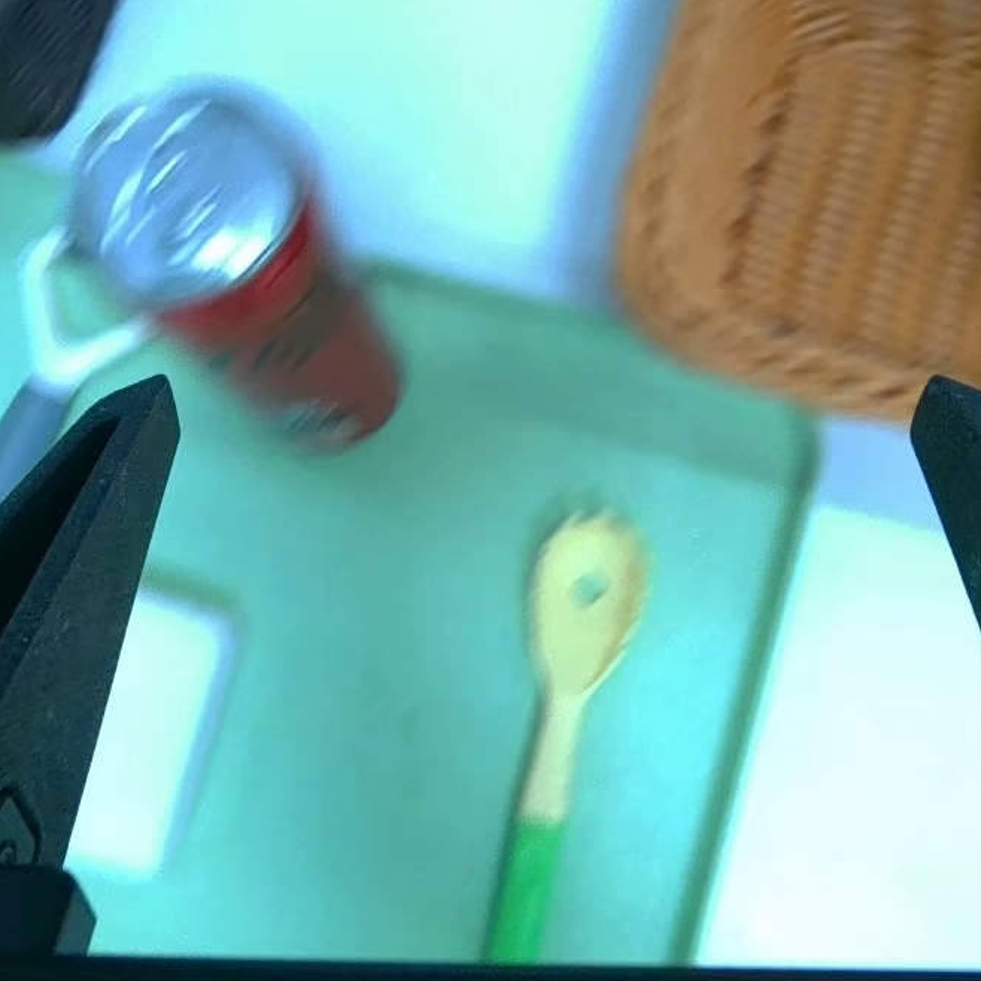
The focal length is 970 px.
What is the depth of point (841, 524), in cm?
33.6
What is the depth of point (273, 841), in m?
0.326
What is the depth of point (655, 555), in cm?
33.7
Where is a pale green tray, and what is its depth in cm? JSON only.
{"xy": [361, 550], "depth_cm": 34.6}
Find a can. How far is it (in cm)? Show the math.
Position in the image: (194, 218)
Opposite edges: (184, 344), (314, 184)
Size in the image = √((314 - 184)² + (344 - 184)²) = 206 px
Physical size ≈ 4.8 cm
Distance = focal length × physical size / size in the image = 970 × 4.8 / 206 = 22.6 cm
